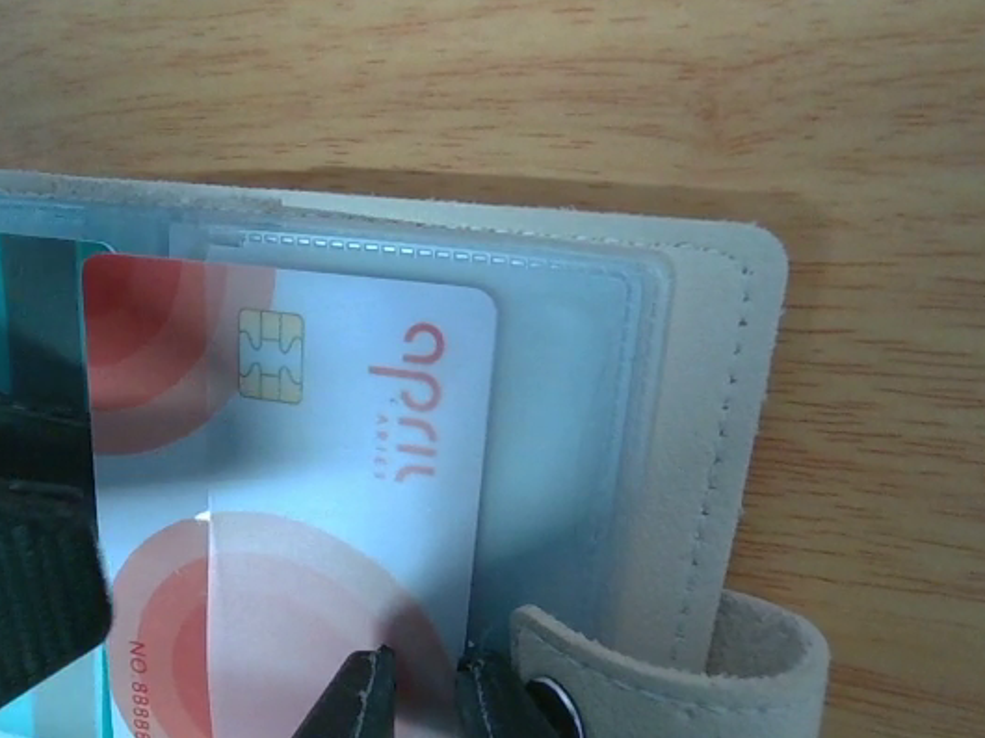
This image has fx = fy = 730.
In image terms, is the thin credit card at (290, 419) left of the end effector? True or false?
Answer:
true
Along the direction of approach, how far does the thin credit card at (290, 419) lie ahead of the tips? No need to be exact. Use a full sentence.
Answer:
The fingertips would draw level with the thin credit card at (290, 419) after a forward move of 1 cm.
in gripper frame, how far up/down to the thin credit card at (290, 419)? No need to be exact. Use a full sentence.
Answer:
For the arm to point straight at the thin credit card at (290, 419), its up/down shift in gripper coordinates is 3 cm up.
